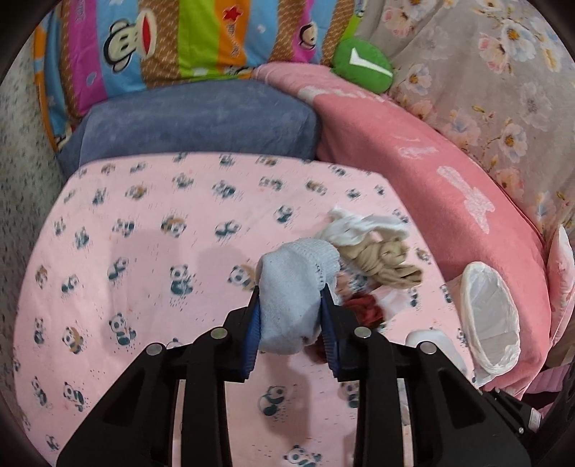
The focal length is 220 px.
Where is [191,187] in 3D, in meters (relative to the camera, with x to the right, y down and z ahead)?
(-0.147, -0.069, 0.292)

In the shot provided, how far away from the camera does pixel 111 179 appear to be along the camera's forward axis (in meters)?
0.269

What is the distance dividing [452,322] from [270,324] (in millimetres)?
310

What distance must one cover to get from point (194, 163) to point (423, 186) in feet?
1.578

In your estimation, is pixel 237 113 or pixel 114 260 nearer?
pixel 114 260

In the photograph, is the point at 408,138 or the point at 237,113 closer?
the point at 237,113

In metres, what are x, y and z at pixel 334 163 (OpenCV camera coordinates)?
(0.133, -0.231, 0.674)

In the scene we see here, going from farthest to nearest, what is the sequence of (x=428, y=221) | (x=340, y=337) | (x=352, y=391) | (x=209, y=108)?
(x=209, y=108)
(x=428, y=221)
(x=352, y=391)
(x=340, y=337)

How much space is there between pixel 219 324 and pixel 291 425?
0.121 meters

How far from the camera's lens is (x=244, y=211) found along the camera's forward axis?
0.940 ft

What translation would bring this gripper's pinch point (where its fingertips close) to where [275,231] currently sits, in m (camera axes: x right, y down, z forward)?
(-0.021, -0.040, 0.149)

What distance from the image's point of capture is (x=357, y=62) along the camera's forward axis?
2.732 feet

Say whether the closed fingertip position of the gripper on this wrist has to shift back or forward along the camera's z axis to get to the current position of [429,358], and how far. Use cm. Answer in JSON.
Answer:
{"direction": "back", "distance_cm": 7.4}

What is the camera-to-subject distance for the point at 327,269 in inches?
4.91

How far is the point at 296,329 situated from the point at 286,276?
29mm

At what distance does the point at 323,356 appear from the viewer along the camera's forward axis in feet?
0.647

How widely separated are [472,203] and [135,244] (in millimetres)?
709

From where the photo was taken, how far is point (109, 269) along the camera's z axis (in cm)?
18.9

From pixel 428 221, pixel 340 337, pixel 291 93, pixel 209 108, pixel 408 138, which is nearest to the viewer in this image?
pixel 340 337

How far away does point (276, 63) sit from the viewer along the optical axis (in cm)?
73.8

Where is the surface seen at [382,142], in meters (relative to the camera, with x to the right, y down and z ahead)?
(0.230, -0.239, 0.498)

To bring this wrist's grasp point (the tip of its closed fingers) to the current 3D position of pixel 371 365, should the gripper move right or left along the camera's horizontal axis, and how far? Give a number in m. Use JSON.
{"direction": "right", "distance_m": 0.026}

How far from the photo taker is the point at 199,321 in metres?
0.189

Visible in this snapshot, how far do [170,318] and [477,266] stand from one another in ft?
1.700

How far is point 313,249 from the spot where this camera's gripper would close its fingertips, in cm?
2.9

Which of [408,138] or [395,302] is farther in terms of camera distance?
[408,138]

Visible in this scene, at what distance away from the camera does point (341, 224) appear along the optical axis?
0.840 ft
